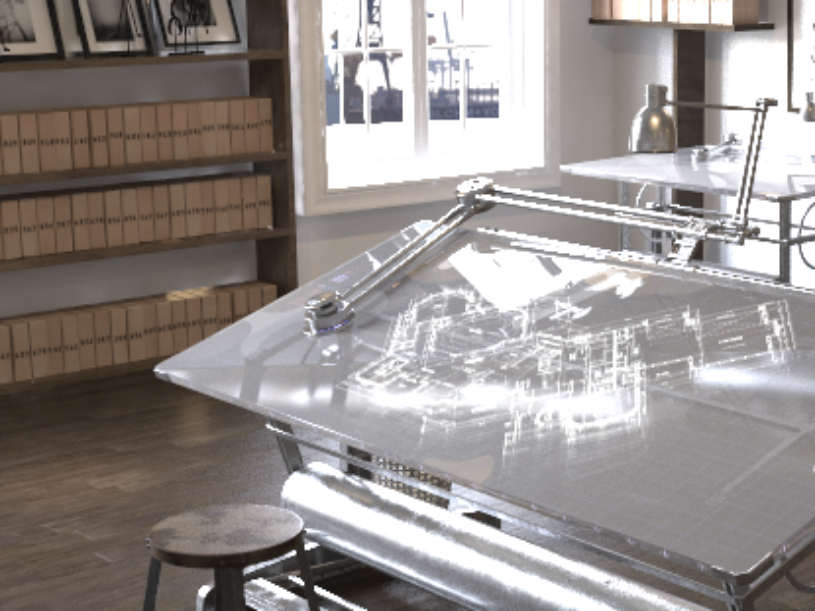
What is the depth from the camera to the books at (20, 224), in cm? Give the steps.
Edge pixels: (17, 199), (21, 257)
Actual span parallel to the image plane ≈ 22.5 cm
Span in pixels = √((21 - 17)² + (257 - 199)²) = 58 px
Focal length ≈ 1740 px
Distance = focal length × actual span / span in pixels = 1740 × 22.5 / 58 = 675.0 cm
